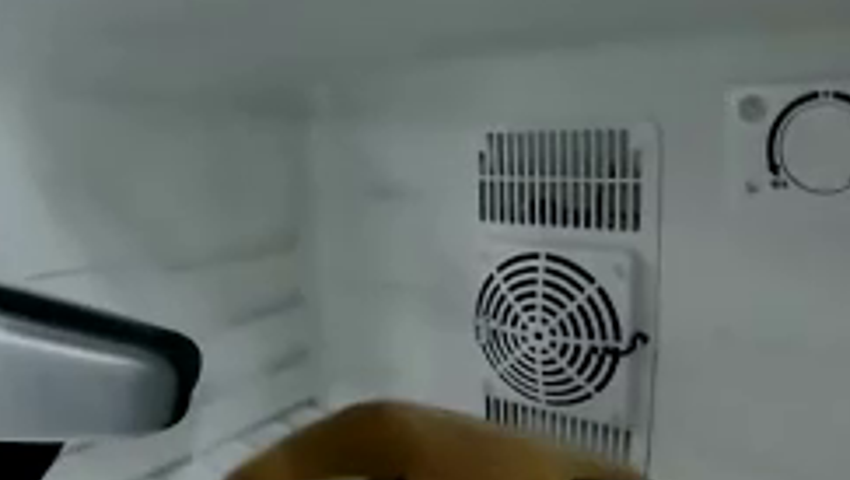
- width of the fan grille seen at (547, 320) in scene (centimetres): 8
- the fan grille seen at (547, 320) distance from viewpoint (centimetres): 25
